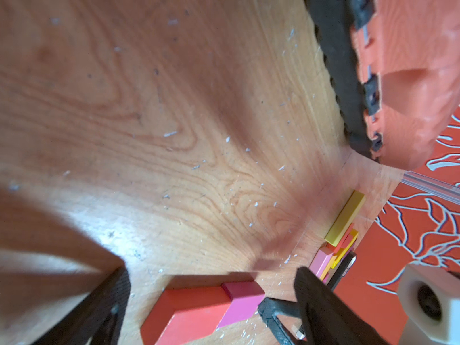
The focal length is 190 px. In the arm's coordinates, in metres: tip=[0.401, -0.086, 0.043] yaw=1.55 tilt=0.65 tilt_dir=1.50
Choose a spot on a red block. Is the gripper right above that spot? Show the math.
Red block: at (192, 305)
Spot straight below the gripper: (184, 243)
Error right in the image ≈ -0.003 m
Error up in the image ≈ -0.040 m
Image right, in the arm's axes = (cos(yaw), sin(yaw)) = (cos(1.55), sin(1.55)) = (0.021, 1.000)
Image up, in the arm's axes = (-sin(yaw), cos(yaw)) = (-1.000, 0.021)
Move = error right · image right + error up · image up = -0.003 · (0.021, 1.000) + (-0.040) · (-1.000, 0.021) = (0.040, -0.004) m
New position = tip + move = (0.401, -0.086) + (0.040, -0.004) = (0.441, -0.090) m
Length of the move = √(0.040² + (-0.004)²) = 0.040 m
Lined up (within 0.02 m)? 0.040 ≥ 0.02, so no
